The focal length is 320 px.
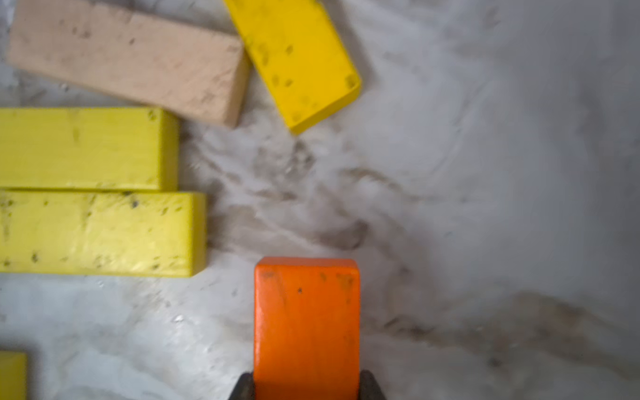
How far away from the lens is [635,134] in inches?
4.87

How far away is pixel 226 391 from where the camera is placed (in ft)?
0.41

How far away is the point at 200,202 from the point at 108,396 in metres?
0.09

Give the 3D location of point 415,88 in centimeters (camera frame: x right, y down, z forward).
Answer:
(3.7, -4.0, 12.6)

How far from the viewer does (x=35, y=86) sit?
0.13 meters

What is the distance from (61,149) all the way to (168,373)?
0.307ft

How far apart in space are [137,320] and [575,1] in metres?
0.21

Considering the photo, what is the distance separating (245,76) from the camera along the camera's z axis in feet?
0.41

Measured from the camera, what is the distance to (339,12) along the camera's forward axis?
128 mm

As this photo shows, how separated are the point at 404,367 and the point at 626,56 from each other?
0.14m

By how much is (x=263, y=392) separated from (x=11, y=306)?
5.06 inches

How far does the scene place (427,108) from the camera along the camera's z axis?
0.13m

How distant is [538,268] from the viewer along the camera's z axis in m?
0.12

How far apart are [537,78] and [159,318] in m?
0.17

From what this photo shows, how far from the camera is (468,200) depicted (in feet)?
0.41

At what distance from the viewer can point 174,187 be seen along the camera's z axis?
126mm

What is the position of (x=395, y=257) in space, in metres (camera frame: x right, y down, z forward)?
(0.029, 0.021, 0.125)

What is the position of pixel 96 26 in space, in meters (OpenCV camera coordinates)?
(-0.085, -0.061, 0.118)
